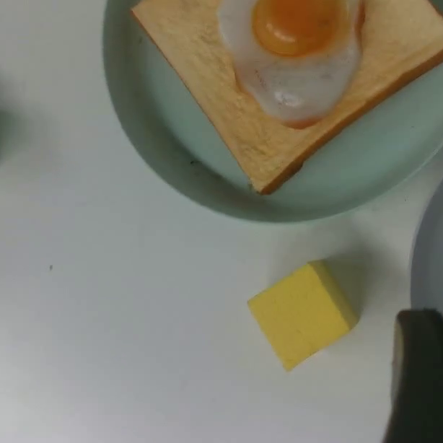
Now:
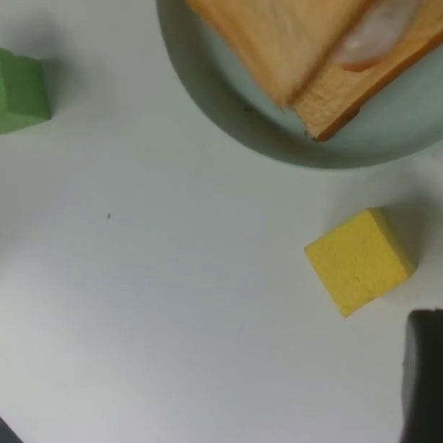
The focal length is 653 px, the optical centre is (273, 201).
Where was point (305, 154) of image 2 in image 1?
[250, 207]
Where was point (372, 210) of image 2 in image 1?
[315, 263]
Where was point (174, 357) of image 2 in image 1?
[115, 414]
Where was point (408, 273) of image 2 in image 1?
[350, 326]
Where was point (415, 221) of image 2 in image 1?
[356, 273]
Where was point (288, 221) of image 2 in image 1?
[233, 273]
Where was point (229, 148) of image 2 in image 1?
[174, 201]
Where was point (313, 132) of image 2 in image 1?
[257, 186]
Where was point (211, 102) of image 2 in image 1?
[157, 156]
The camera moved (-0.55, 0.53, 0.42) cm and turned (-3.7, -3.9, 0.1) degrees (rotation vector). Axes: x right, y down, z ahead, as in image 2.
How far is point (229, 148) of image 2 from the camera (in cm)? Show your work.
In image 1: (174, 201)
Lens distortion: small
Without the rotation = (174, 201) rotated by (3.7, 3.9, -0.1) degrees = (219, 159)
Disparity in y = 159 - 148 = 11 px
Pixels from centre = 159 - 201 = -42 px
Depth = (focal length * move down - pixels from centre * move ahead) / disparity = (653 * 0.53 - (-42) * 0.42) / 11 = (346.09 - (-17.64)) / 11 = 363.73 / 11 = 33.1 cm
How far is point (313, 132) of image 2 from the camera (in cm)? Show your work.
In image 1: (257, 186)
Lens distortion: small
Without the rotation = (257, 186) rotated by (3.7, 3.9, -0.1) degrees = (301, 144)
Disparity in x = 301 - 313 = -12 px
Pixels from centre = 301 - 273 = 28 px
Depth = (focal length * move right - pixels from centre * move ahead) / disparity = (653 * (-0.55) - 28 * 0.42) / (-12) = (-359.15 - 11.76) / (-12) = -370.91 / (-12) = 30.9 cm
